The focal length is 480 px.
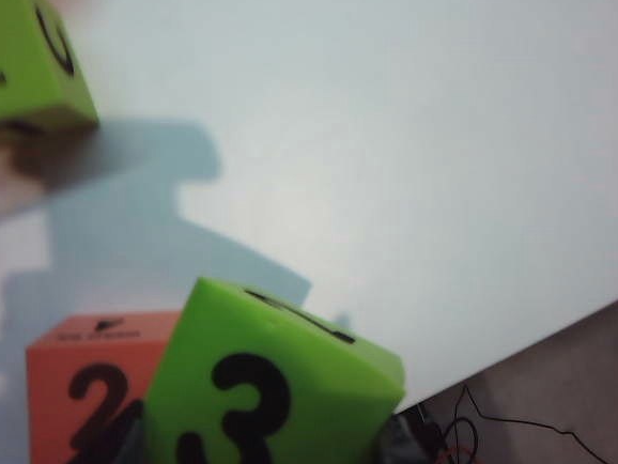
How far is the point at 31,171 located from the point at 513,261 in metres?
0.236

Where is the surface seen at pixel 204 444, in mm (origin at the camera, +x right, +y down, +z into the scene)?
(-20, 41, 94)

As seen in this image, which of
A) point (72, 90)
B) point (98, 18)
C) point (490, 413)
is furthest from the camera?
point (490, 413)

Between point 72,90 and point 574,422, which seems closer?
point 72,90

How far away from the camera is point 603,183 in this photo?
0.261 m

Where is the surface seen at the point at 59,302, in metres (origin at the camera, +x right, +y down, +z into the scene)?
(-0.112, 0.031, 0.219)

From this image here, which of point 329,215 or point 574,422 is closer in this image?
point 329,215

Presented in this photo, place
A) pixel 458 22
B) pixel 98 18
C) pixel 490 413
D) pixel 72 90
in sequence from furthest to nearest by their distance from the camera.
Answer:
pixel 490 413
pixel 458 22
pixel 98 18
pixel 72 90

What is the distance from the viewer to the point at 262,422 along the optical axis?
94 mm

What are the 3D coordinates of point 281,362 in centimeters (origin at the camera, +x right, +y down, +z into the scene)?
(-0.5, 2.6, 9.5)

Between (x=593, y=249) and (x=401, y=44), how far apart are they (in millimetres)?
149

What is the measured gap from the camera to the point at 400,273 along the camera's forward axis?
0.802ft

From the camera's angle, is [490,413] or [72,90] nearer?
[72,90]

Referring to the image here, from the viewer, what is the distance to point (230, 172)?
229mm

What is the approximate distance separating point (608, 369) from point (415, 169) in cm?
113.0

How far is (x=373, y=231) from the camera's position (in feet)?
0.791

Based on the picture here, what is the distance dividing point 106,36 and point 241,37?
60mm

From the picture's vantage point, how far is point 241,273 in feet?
0.759

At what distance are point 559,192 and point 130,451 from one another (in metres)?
0.243

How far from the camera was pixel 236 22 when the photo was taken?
22.7cm

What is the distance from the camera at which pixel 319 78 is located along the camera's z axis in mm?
234

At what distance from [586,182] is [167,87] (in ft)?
0.718

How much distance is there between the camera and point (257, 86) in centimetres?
23.0
